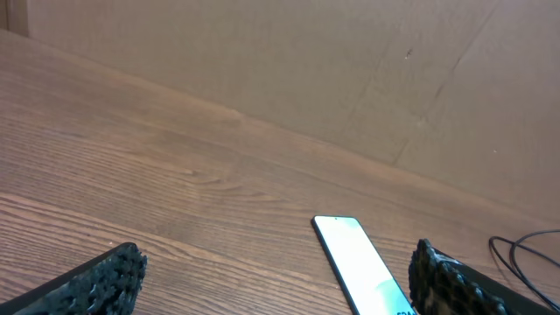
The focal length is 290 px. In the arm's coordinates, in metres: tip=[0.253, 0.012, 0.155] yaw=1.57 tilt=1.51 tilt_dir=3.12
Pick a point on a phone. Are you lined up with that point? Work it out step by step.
Phone: at (376, 297)
Where the gripper would land if lowered straight down: below the image
Gap right in the image ≈ 0.173 m
Gap up in the image ≈ 0.127 m
Image right, in the arm's axes = (cos(yaw), sin(yaw)) = (cos(1.57), sin(1.57)) = (0.001, 1.000)
Image up, in the arm's axes = (-sin(yaw), cos(yaw)) = (-1.000, 0.001)
Move = gap right × image right + gap up × image up = 0.173 × (0.001, 1.000) + 0.127 × (-1.000, 0.001) = (-0.127, 0.173) m
Goal = tip + move = (0.253, 0.012) + (-0.127, 0.173) = (0.126, 0.185) m
Length of the move = √((-0.127)² + 0.173²) = 0.215 m
Lined up (within 0.02 m)? 0.215 ≥ 0.02, so no
